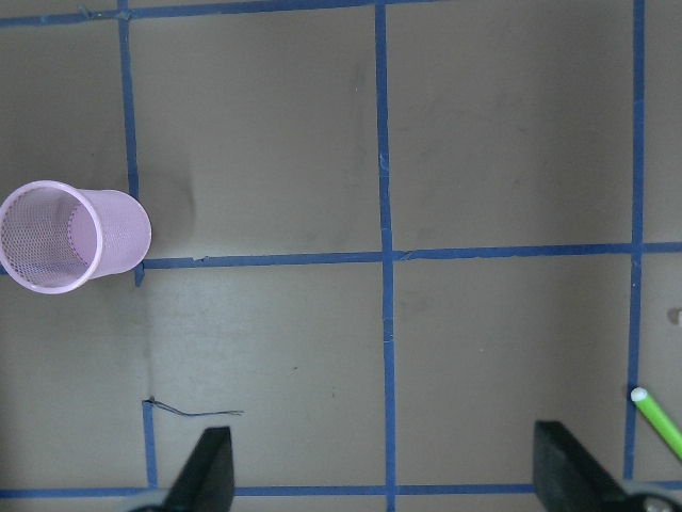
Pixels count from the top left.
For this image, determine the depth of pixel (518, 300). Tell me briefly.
From where the picture was taken, pixel (518, 300) is about 484 mm away.
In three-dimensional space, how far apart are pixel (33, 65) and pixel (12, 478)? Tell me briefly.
A straight line from pixel (33, 65) to pixel (12, 478) would be 426 mm long.
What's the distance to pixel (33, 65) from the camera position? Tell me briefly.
Pixel (33, 65) has a depth from the camera of 478 mm.
